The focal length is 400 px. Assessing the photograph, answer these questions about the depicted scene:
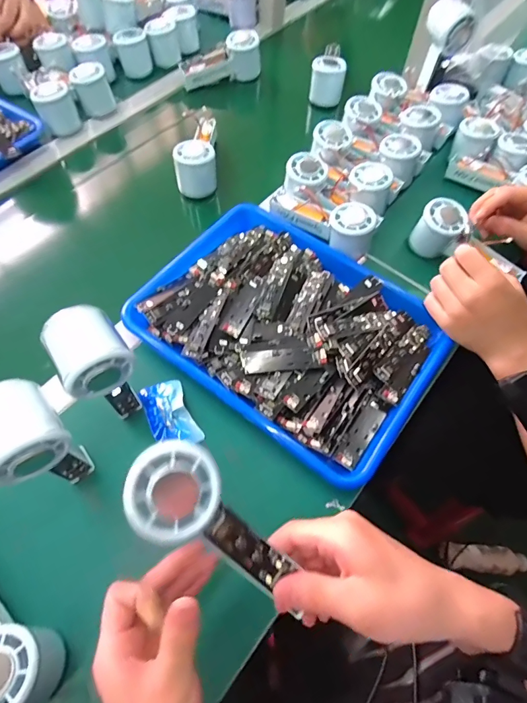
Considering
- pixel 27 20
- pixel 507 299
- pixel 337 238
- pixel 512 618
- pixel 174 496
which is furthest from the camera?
pixel 27 20

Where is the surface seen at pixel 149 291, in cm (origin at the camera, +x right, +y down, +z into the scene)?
(-13.6, -7.2, 47.9)

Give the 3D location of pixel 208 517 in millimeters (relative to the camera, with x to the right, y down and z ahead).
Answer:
(-34, 103, 249)

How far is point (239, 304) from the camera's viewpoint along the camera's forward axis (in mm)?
479

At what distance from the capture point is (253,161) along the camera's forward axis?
117.0 cm

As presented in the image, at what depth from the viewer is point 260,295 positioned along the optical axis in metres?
0.484

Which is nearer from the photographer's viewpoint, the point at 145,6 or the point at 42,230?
the point at 145,6

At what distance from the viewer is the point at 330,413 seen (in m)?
0.420

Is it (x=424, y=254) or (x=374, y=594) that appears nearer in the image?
(x=374, y=594)

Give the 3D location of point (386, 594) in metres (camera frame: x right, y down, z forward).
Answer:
(0.077, 0.153, 0.251)

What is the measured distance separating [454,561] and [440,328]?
82.4 cm

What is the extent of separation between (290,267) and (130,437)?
0.913 feet

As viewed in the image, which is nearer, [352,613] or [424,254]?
[352,613]

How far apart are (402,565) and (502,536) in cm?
98.5

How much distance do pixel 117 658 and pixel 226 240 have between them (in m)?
0.454

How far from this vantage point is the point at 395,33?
1202 mm

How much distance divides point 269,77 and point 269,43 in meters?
0.074

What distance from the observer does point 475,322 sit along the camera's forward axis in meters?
0.428

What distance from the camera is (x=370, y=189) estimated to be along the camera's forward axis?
0.533 meters

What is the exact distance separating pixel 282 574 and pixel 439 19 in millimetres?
786

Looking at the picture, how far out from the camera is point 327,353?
44.9cm

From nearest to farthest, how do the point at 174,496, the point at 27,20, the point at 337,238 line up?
the point at 174,496, the point at 337,238, the point at 27,20

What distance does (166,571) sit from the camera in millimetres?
301
